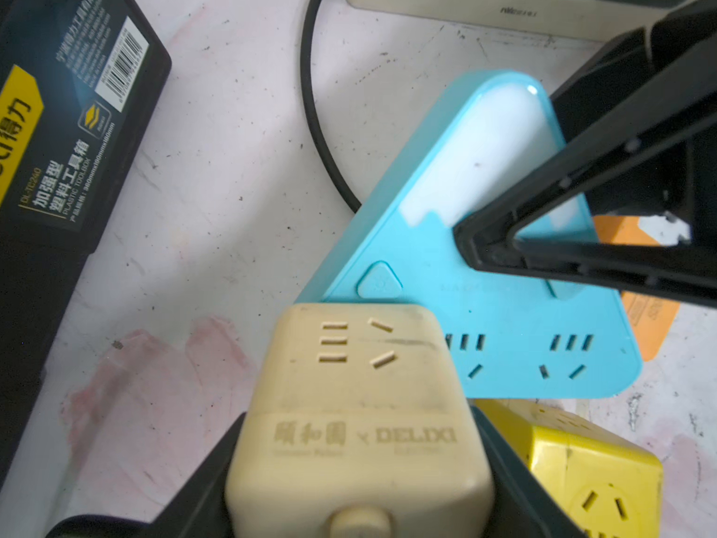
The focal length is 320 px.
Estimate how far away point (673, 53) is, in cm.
10.1
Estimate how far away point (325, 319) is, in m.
0.100
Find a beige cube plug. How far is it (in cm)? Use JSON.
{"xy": [359, 457], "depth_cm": 6.4}
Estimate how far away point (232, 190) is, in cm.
20.4
